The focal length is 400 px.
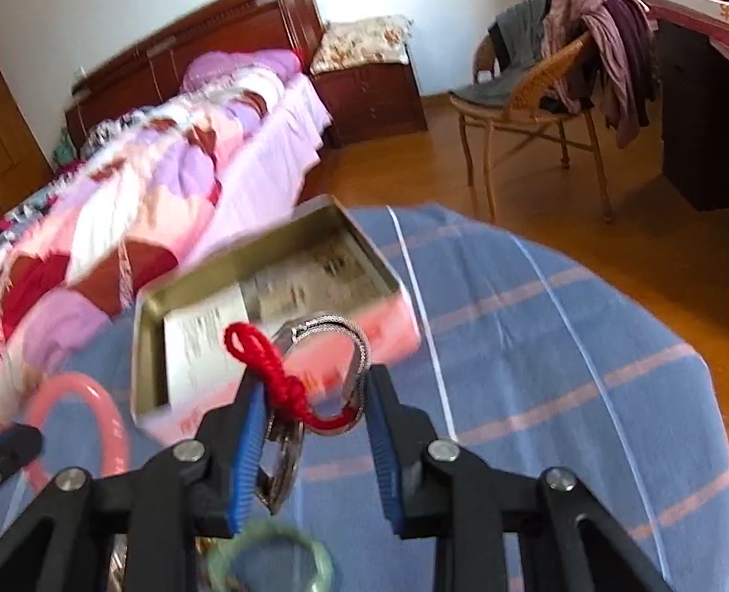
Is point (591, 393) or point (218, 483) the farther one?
point (591, 393)

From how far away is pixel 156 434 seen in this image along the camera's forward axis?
0.224m

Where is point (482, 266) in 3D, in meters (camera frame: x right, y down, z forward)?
(0.090, -0.022, 0.295)

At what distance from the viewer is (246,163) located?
3.752ft

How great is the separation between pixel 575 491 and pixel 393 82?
210.1 centimetres

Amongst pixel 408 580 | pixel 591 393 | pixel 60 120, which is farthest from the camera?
pixel 60 120

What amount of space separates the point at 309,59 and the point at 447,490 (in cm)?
225.3

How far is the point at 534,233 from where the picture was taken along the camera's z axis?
4.006ft

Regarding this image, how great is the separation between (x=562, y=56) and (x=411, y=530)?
1.016 metres

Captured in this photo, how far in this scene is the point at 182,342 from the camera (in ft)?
1.056

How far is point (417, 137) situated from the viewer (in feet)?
6.525

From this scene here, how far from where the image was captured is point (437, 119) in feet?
6.855

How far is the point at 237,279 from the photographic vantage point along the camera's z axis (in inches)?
14.04

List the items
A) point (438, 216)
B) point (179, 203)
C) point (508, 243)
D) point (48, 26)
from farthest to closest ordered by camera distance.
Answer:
point (48, 26) → point (179, 203) → point (438, 216) → point (508, 243)

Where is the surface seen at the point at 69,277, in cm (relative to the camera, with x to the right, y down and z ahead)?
(-66.2, -3.4, 71.8)

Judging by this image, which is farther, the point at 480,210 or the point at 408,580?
the point at 480,210

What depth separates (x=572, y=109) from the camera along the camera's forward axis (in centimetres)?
90.6

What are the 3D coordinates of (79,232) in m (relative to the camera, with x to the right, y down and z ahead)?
(-0.668, -0.146, 0.755)

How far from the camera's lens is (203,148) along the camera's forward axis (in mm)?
990

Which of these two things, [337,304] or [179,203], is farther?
[179,203]

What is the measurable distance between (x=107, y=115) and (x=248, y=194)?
1987 mm

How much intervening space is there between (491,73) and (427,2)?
1013mm

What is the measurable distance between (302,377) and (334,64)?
1.985 metres
